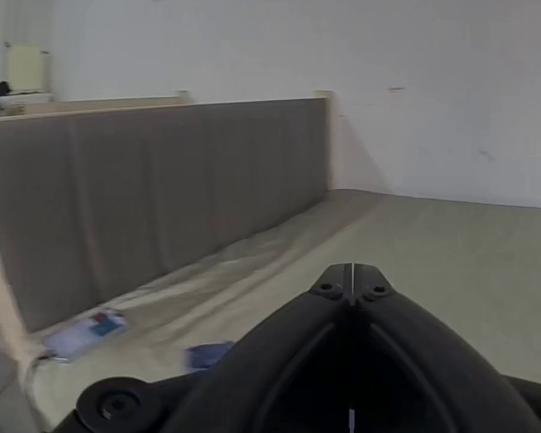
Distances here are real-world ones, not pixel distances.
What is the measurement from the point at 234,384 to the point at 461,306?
606 mm

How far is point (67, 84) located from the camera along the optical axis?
2.711 metres

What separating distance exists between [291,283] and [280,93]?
37.37 inches

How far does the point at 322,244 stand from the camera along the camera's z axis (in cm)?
86.9

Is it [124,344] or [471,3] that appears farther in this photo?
[471,3]

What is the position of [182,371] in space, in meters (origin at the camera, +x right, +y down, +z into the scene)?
(-0.136, 0.230, 0.479)

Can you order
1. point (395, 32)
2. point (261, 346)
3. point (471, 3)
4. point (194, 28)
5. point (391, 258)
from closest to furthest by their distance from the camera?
1. point (261, 346)
2. point (391, 258)
3. point (471, 3)
4. point (395, 32)
5. point (194, 28)

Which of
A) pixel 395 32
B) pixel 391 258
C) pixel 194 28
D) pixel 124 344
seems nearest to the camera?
pixel 124 344

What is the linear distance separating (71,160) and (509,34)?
123.9 centimetres

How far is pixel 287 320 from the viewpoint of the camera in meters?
0.087

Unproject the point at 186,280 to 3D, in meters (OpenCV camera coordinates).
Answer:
(-0.179, 0.140, 0.725)

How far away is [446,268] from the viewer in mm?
679

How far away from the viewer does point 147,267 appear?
705mm

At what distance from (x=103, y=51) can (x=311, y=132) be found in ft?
6.406

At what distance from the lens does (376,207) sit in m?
1.101

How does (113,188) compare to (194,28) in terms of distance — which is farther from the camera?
(194,28)

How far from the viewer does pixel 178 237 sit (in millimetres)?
755

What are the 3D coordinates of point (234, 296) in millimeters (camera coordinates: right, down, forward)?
(-74, 156, 668)

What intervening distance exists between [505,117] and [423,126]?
0.298 m

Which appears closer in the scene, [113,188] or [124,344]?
[124,344]

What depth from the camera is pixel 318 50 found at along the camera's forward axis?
1.229m

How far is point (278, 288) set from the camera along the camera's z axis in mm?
690

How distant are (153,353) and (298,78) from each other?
116.0cm
